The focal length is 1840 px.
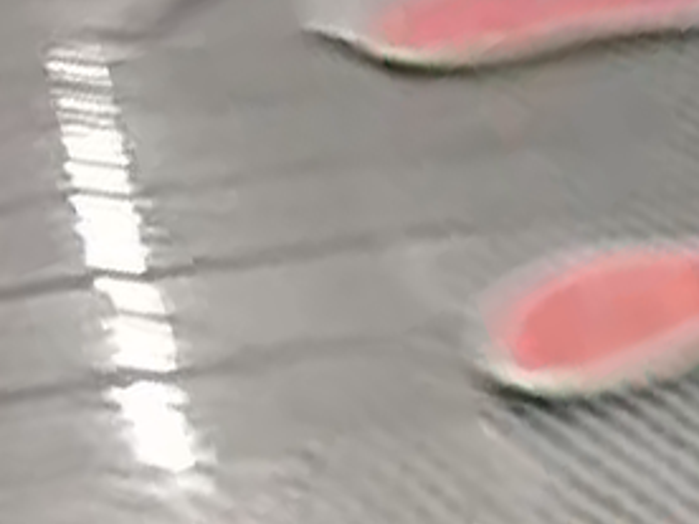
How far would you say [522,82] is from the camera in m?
1.006

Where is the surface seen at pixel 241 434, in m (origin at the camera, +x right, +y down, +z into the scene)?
(-0.049, 0.079, 0.859)

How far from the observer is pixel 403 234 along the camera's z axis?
0.945m

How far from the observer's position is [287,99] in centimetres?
105.1

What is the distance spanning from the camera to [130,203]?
0.968m

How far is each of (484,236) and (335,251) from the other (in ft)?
0.251

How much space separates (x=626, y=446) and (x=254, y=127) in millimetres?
312

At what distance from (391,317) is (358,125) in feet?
0.491

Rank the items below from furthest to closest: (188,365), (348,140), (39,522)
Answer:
(348,140), (188,365), (39,522)

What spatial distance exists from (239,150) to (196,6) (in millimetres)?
151

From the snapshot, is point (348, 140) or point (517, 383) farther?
point (348, 140)

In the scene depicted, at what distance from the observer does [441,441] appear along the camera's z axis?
0.829 meters

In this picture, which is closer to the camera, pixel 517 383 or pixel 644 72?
pixel 517 383

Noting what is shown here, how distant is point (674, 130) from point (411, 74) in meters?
0.163

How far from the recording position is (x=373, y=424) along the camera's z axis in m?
0.855

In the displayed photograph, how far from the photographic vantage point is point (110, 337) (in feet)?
3.032

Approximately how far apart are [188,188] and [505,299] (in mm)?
188

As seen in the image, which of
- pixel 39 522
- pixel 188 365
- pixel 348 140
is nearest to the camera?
pixel 39 522

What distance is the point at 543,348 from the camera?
2.844ft

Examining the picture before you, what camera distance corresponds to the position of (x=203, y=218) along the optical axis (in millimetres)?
968

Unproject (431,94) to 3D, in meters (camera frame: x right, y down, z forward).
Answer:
(0.045, -0.092, 1.020)

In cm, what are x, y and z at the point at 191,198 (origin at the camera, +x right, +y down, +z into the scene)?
(-8.2, -3.3, 98.3)

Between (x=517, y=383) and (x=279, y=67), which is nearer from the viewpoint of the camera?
(x=517, y=383)
